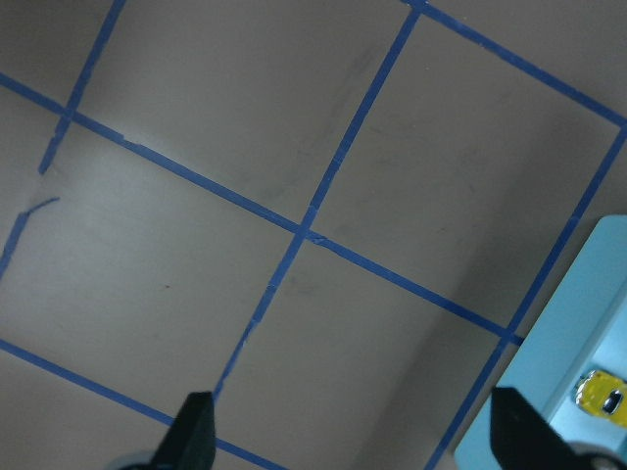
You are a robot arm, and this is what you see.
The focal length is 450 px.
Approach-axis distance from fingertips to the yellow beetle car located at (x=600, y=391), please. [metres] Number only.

0.279

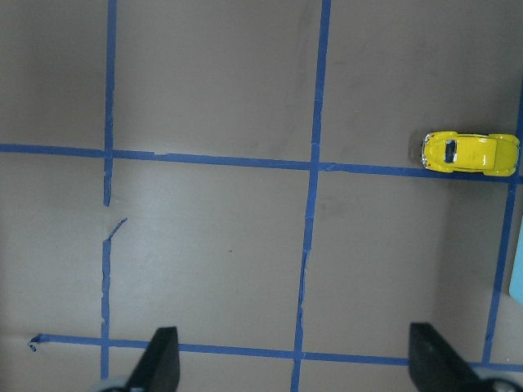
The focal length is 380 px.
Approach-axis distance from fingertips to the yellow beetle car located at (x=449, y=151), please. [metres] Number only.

0.265

